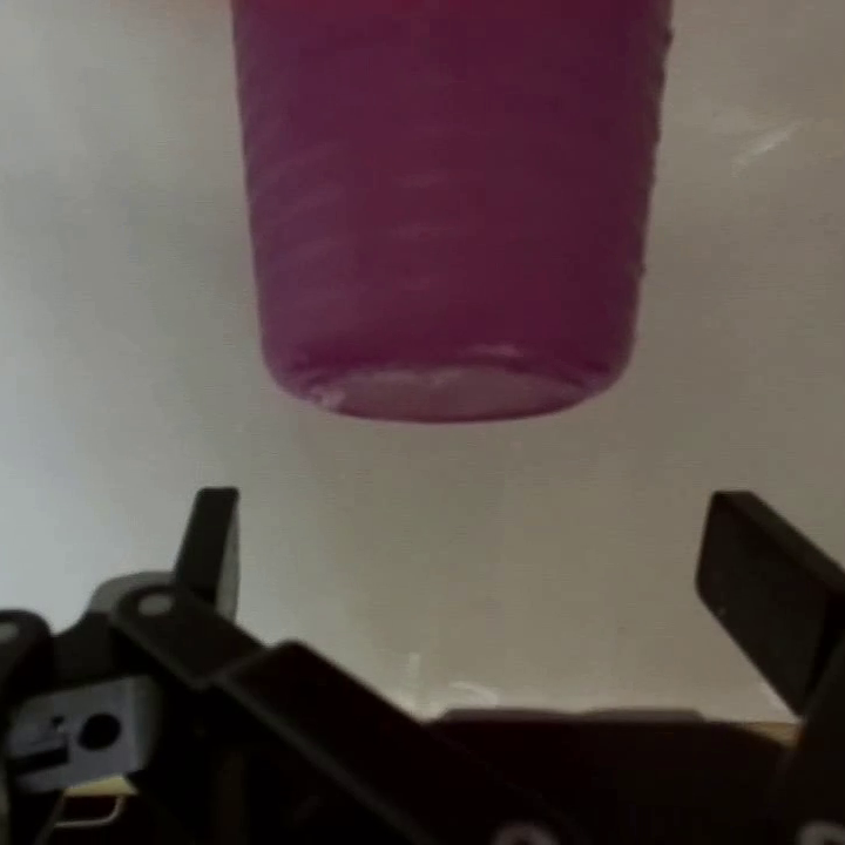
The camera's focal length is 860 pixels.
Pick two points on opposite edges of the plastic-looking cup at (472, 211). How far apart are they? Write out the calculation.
Actual size ≈ 5.9 cm
Opposite edges: (249, 211), (648, 211)
Size in pixels = 648 - 249 = 399 px
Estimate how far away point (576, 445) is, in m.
0.224
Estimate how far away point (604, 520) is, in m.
0.225
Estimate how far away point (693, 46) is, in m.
0.192
